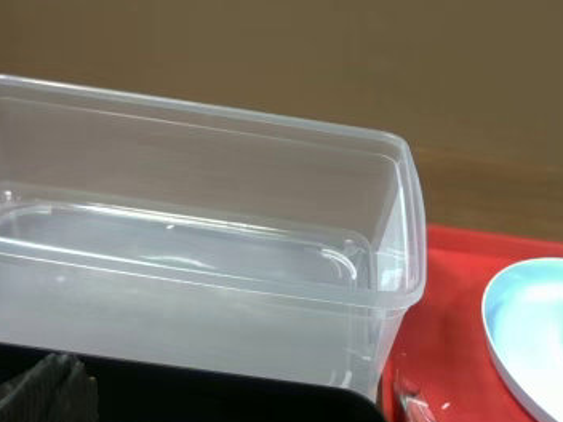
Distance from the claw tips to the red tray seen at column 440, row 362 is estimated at 10.0 inches.
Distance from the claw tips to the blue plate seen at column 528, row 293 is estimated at 13.1 inches.
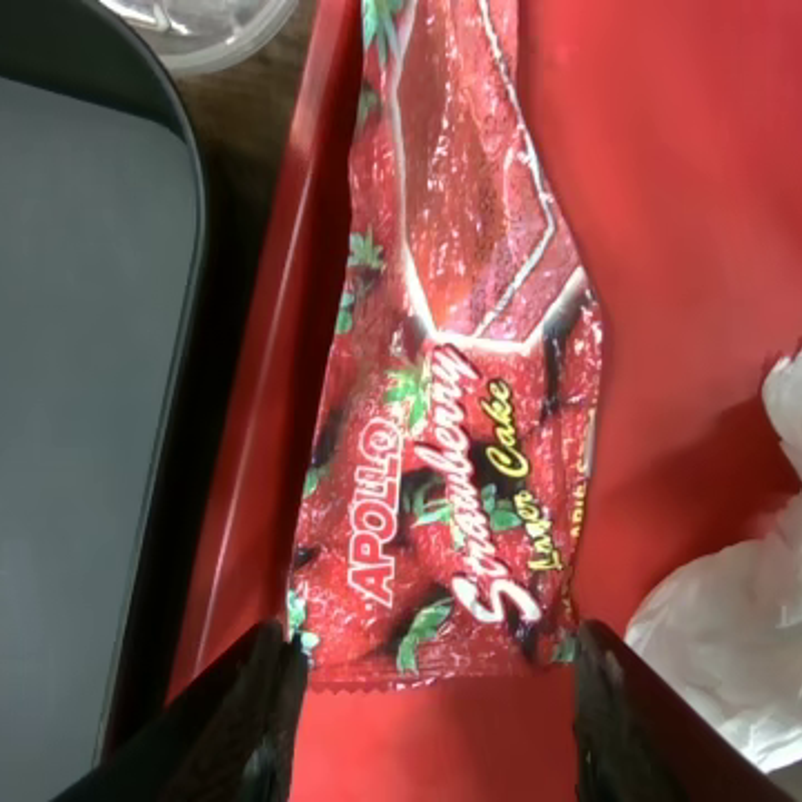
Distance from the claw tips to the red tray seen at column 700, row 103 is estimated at 3.9 inches.
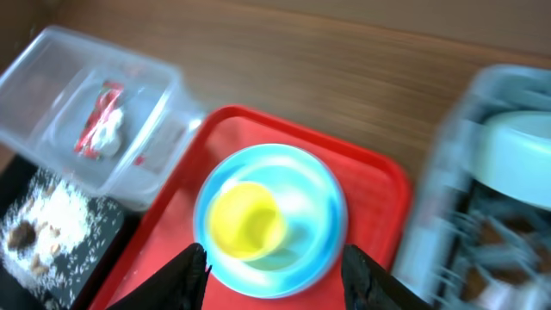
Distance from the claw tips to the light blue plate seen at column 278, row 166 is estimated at 11.1 inches.
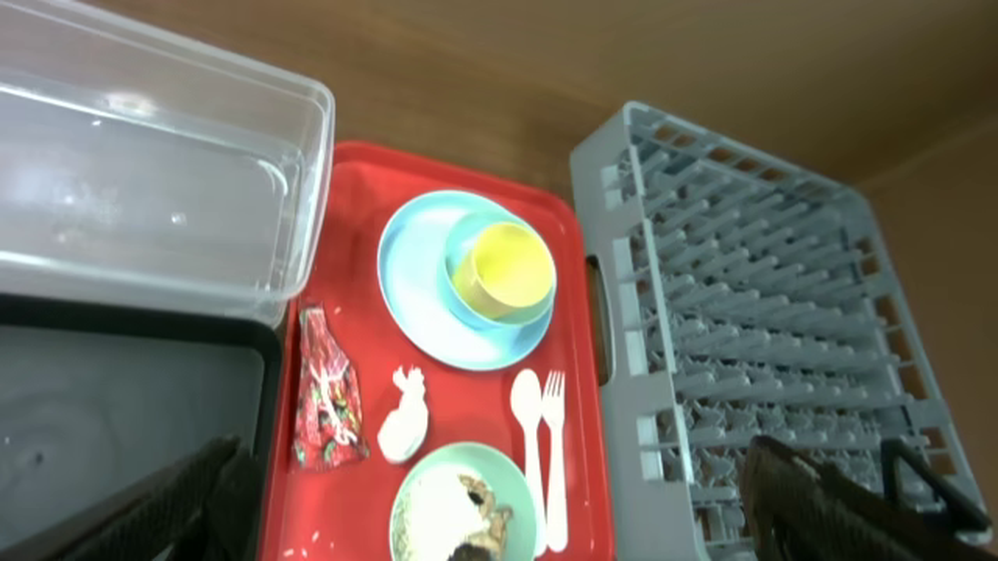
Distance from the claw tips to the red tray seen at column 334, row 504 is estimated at 13.2 inches.
